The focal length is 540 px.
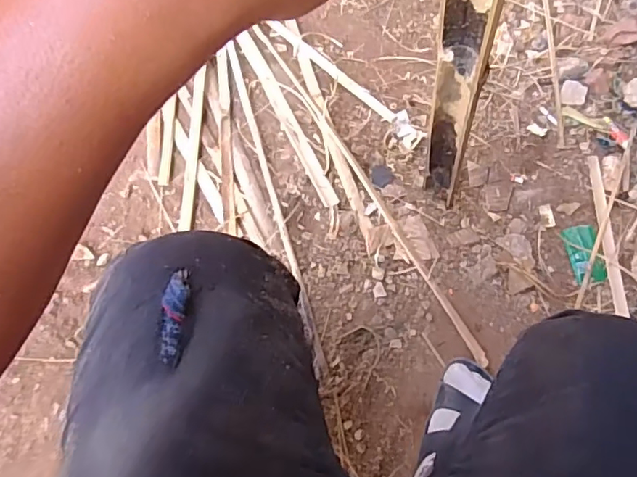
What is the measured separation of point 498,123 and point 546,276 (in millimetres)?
304

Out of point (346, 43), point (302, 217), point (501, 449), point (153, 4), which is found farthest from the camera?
point (346, 43)

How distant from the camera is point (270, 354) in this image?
472 mm

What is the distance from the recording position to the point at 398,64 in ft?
3.442

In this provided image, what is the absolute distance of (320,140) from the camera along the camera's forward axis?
98.4 centimetres

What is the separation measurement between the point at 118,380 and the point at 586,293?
70.1cm

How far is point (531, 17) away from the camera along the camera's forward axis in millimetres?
1038

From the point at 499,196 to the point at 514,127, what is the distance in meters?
0.153

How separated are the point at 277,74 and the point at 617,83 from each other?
26.13 inches

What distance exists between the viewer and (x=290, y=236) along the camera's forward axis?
0.915 meters

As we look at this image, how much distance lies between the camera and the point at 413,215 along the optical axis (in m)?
0.909

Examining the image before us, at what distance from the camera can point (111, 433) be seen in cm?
43.7

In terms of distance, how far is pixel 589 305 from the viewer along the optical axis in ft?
2.727

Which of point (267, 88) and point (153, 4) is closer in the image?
point (153, 4)

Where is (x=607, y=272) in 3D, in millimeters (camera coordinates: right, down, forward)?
(481, 58, 840)

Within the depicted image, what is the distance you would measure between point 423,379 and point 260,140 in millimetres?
494

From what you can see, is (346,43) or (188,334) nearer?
(188,334)

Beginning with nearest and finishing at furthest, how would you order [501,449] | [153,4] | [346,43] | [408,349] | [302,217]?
[153,4], [501,449], [408,349], [302,217], [346,43]

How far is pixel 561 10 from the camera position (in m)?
1.024

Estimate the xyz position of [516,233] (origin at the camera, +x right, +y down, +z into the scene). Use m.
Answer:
(0.337, -0.008, 0.878)

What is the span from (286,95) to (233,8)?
0.831 m

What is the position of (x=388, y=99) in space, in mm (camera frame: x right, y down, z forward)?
(134, -268, 1007)
